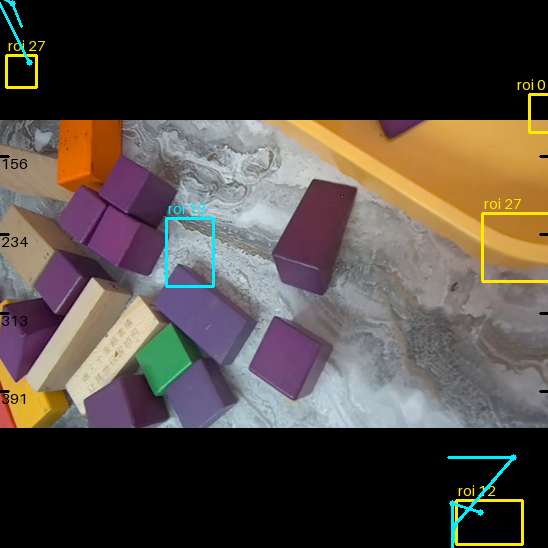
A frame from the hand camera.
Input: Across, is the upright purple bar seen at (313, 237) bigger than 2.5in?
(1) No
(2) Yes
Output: 1
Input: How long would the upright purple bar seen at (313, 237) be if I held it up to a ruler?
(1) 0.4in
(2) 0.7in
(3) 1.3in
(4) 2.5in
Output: 4
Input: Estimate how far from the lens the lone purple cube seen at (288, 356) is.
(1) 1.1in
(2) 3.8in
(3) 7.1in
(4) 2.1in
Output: 3
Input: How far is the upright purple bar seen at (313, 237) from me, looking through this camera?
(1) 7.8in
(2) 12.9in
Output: 1
